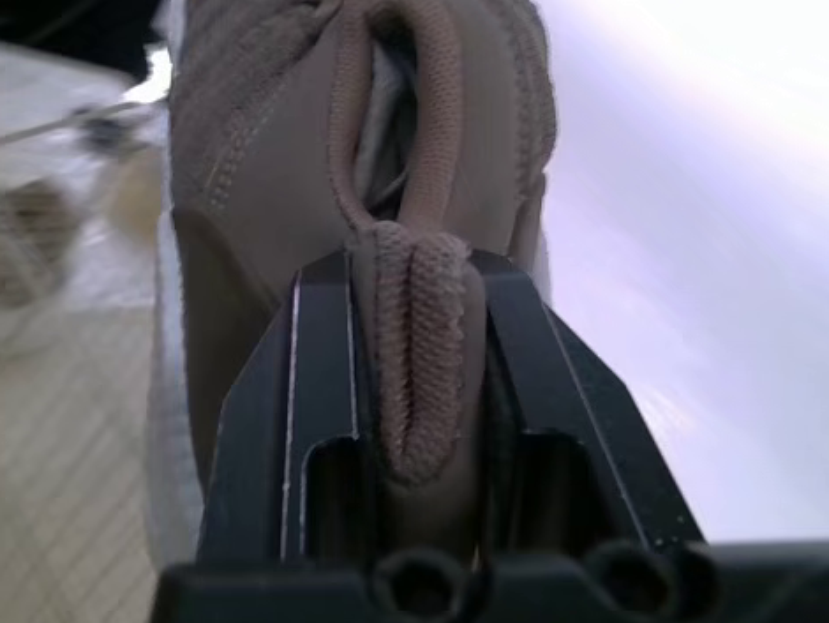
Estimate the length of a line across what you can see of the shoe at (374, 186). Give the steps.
True size ~ 6.4 cm
Endpoints: (171, 186), (544, 186)
Size in the image = 544 - 171 = 373 px
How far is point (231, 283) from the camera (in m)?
0.105
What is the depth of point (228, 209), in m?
0.109
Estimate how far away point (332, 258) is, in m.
0.086
